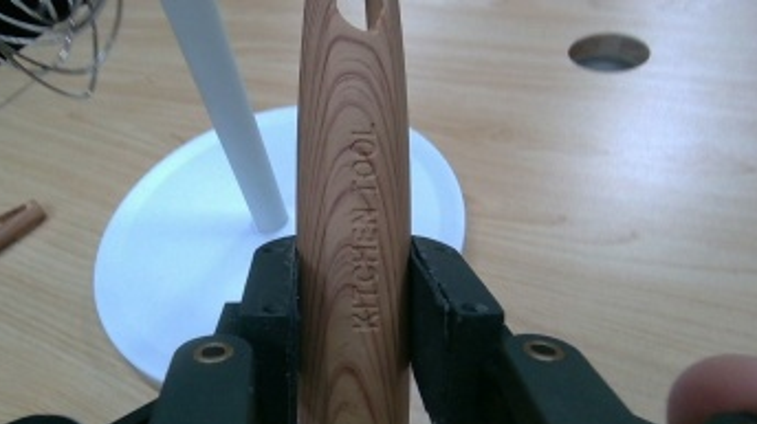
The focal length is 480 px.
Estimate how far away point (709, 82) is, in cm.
29.1
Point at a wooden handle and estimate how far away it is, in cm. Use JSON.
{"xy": [353, 253], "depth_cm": 9.0}
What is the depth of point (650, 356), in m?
0.197
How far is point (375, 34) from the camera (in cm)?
9.1
